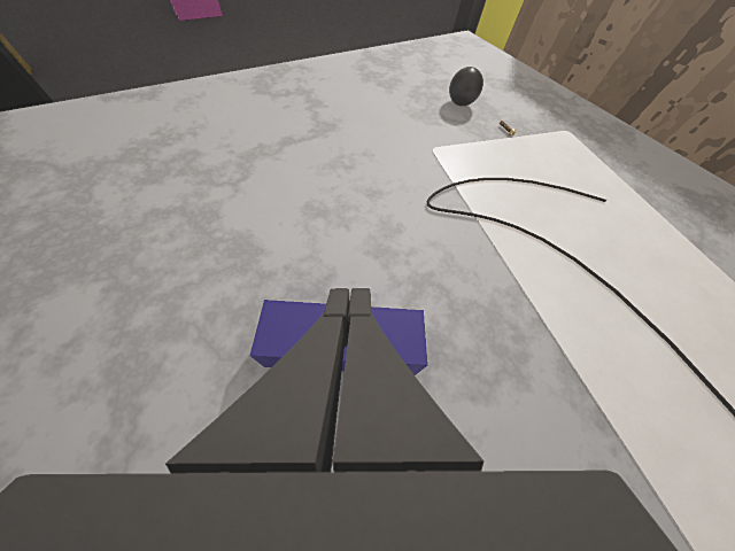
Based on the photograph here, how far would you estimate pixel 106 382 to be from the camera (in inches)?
7.67

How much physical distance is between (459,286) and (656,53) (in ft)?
2.17

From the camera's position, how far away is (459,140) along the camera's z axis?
1.255 ft

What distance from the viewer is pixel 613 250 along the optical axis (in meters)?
0.30

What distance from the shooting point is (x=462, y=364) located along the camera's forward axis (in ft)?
0.73

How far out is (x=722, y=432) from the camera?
209 mm

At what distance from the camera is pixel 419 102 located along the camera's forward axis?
42.6 cm

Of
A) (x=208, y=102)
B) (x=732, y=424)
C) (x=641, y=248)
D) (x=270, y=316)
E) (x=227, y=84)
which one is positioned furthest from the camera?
(x=227, y=84)

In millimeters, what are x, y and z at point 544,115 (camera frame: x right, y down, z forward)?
(292, -263, 437)

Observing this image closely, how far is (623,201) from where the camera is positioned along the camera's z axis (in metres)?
0.34

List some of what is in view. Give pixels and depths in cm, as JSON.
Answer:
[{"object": "bolt", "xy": [508, 129], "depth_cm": 39.7}, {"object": "ball", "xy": [465, 86], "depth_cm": 39.2}, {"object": "block", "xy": [300, 316], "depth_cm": 19.2}]

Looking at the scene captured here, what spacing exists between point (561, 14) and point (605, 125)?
0.36 meters

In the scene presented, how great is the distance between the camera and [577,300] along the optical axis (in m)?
0.26

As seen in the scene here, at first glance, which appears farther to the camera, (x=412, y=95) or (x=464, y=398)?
(x=412, y=95)

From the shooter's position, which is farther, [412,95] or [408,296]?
[412,95]

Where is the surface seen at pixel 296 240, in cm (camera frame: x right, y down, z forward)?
(-7.2, -3.6, 27.2)

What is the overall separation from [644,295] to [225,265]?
16.40 inches

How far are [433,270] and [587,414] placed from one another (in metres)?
0.17
